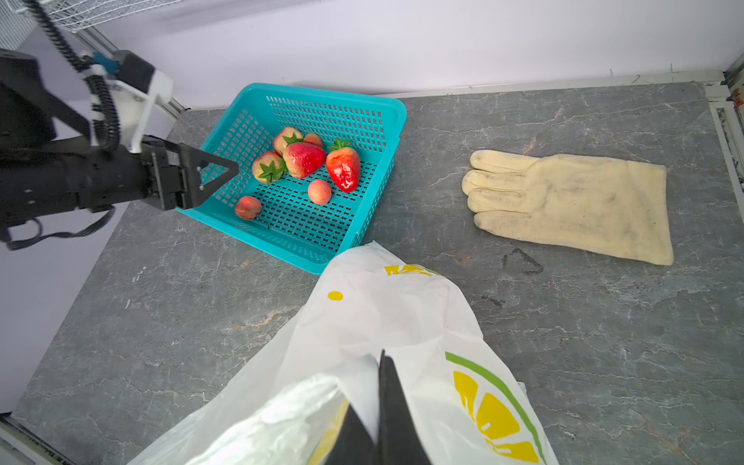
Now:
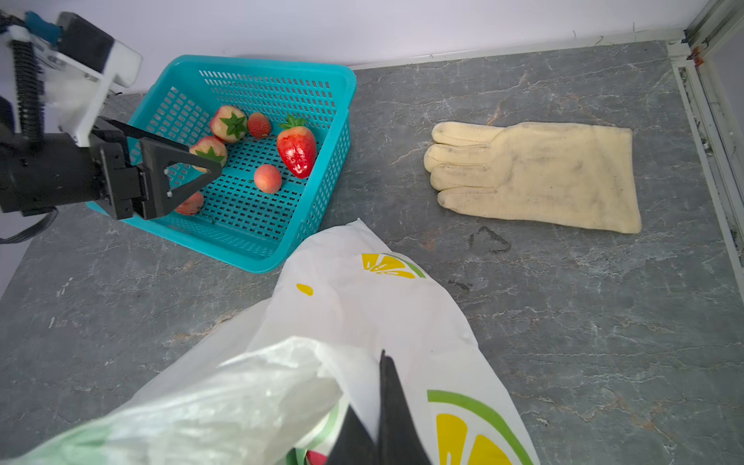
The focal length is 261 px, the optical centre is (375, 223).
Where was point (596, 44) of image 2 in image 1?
[632, 83]
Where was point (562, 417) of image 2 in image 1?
[589, 433]
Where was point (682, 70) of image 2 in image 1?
[721, 110]
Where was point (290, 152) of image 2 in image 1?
[338, 170]
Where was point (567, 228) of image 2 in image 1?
[599, 255]
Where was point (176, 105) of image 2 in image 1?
[245, 124]
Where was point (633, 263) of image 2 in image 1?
[664, 293]
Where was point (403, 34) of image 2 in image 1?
[446, 68]
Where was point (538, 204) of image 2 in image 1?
[570, 231]
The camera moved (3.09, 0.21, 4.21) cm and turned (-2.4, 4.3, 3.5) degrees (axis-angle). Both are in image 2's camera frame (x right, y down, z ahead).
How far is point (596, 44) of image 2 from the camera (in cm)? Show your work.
In image 1: (632, 83)
Lens distortion: small, but non-square pixels can throw off triangulation
Estimated depth: about 39.4 cm
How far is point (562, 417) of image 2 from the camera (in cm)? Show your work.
In image 1: (589, 433)
Lens distortion: small, but non-square pixels can throw off triangulation
Estimated depth: about 25.8 cm
